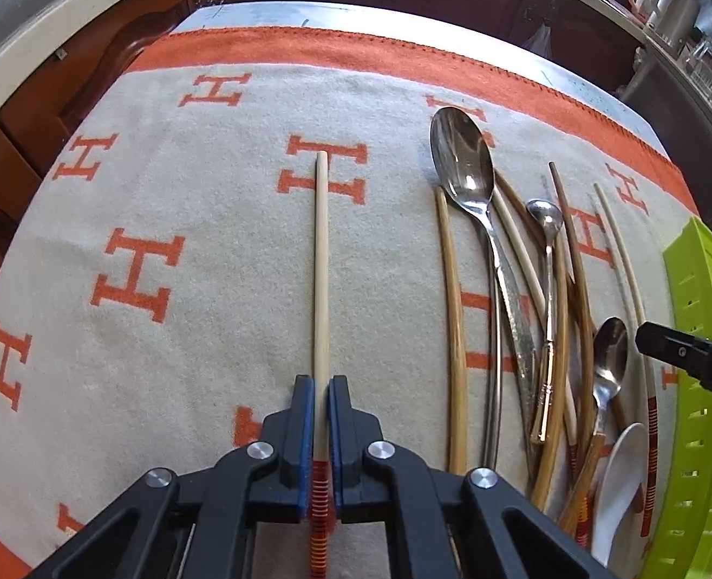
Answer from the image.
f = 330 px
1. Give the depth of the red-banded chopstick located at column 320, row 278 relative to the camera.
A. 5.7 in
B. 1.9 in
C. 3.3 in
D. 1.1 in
A
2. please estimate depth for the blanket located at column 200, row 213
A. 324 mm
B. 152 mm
B
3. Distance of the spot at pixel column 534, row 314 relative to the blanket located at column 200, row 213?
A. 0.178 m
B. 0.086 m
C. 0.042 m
A
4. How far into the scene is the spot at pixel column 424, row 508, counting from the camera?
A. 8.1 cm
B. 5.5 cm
B
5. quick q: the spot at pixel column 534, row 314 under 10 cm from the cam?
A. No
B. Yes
A
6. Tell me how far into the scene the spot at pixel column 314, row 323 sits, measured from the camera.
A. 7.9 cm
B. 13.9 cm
B
